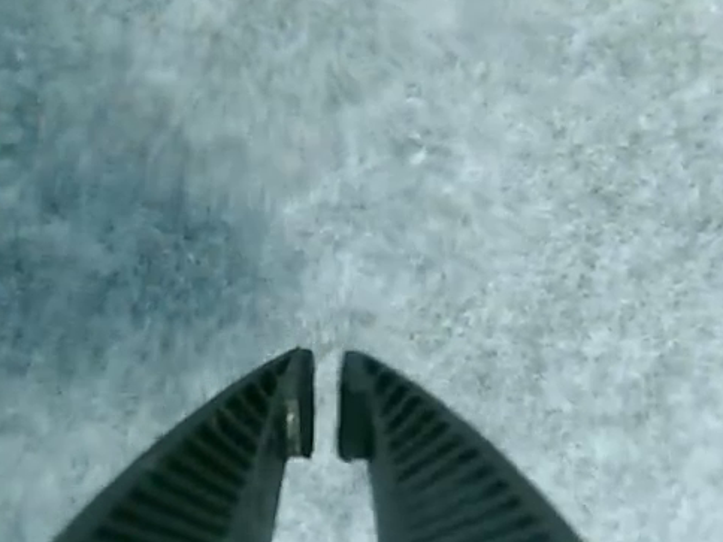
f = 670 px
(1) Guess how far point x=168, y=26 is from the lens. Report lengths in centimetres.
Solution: 15.9 centimetres.
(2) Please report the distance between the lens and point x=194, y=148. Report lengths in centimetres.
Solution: 15.9 centimetres.
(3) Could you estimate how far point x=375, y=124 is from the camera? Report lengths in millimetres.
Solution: 164 millimetres.
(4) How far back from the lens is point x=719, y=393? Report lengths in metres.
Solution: 0.171 metres.
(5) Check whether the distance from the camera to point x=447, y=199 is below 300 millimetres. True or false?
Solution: True.
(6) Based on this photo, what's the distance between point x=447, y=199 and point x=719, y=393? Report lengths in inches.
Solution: 3.3 inches.
